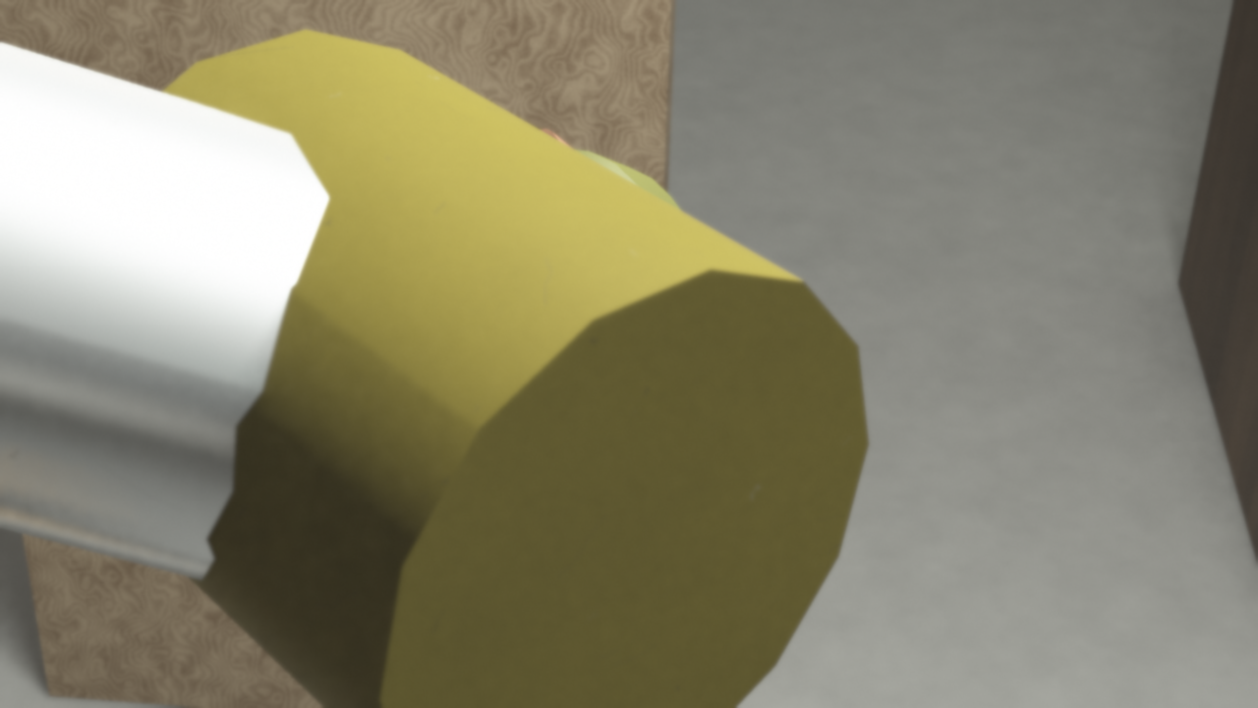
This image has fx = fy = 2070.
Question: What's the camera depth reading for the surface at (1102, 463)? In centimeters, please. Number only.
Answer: 231.1

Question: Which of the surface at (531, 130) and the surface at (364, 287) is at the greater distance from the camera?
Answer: surface at (531, 130)

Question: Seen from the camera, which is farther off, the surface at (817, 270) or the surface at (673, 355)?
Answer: surface at (817, 270)

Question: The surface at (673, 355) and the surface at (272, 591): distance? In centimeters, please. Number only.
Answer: 4.9

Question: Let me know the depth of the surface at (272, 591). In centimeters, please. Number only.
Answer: 21.7

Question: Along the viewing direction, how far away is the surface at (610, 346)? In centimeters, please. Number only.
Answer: 20.5

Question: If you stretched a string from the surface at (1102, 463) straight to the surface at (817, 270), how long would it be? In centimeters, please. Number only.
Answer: 50.3

